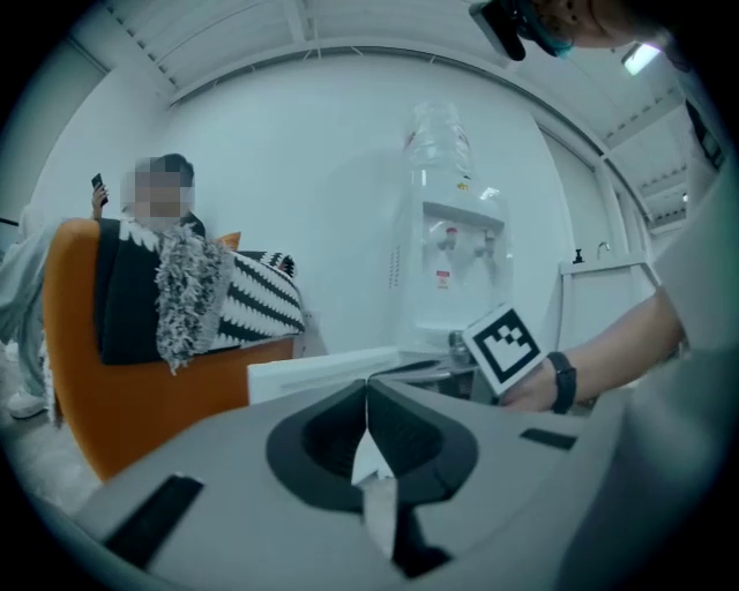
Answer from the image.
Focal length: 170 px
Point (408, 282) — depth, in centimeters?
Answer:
37.2
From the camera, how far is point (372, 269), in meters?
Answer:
0.696
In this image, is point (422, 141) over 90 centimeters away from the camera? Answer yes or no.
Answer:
No
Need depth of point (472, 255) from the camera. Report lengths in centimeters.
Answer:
41.1
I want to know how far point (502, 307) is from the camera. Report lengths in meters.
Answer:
0.141
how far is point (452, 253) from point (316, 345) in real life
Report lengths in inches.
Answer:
23.3
